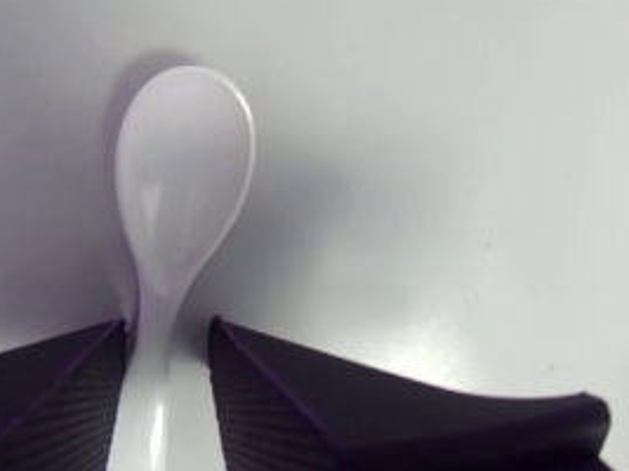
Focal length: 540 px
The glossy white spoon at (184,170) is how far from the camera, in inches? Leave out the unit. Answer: 4
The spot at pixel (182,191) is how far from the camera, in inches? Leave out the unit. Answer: 4
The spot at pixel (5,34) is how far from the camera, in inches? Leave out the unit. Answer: 4
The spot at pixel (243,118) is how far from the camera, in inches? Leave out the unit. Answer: 4
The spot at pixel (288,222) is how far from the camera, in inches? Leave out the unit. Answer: 5
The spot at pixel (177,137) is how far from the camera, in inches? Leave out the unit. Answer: 4
